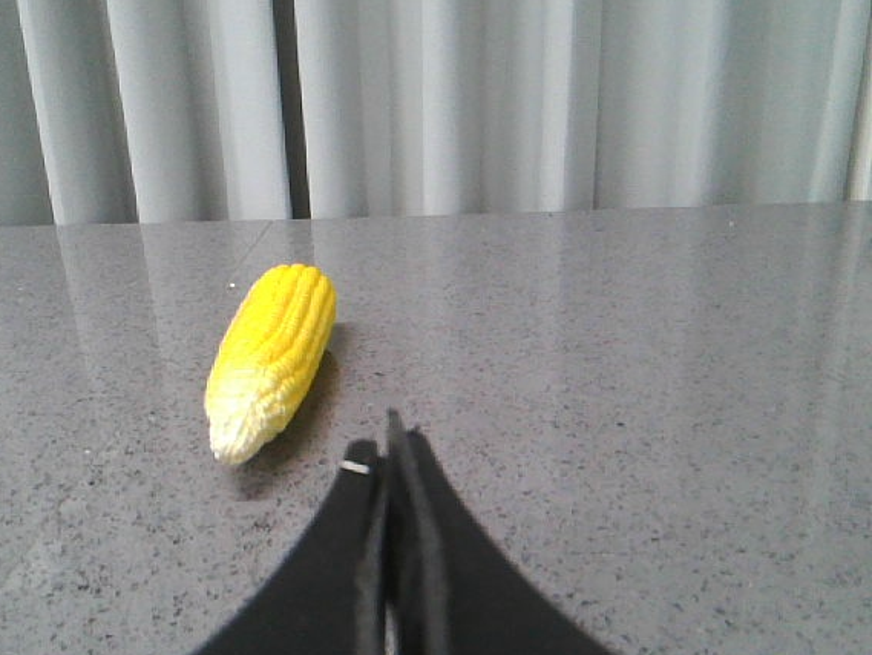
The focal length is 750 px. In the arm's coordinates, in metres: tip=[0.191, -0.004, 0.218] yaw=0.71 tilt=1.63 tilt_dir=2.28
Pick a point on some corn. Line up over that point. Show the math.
Corn: at (275, 342)
Spot straight below the gripper: below the picture
Gap right in the picture ≈ -0.056 m
Gap up in the picture ≈ 0.218 m
Picture right, in the arm's axes = (cos(yaw), sin(yaw)) = (cos(0.71), sin(0.71)) = (0.758, 0.652)
Picture up, in the arm's axes = (-sin(yaw), cos(yaw)) = (-0.652, 0.758)
Move = gap right × picture right + gap up × picture up = -0.056 × (0.758, 0.652) + 0.218 × (-0.652, 0.758) = (-0.185, 0.129) m
Goal = tip + move = (0.191, -0.004) + (-0.185, 0.129) = (0.006, 0.125) m
Length of the move = √((-0.185)² + 0.129²) = 0.226 m
Lined up to begin with (within 0.02 m)? 0.226 ≥ 0.02, so no
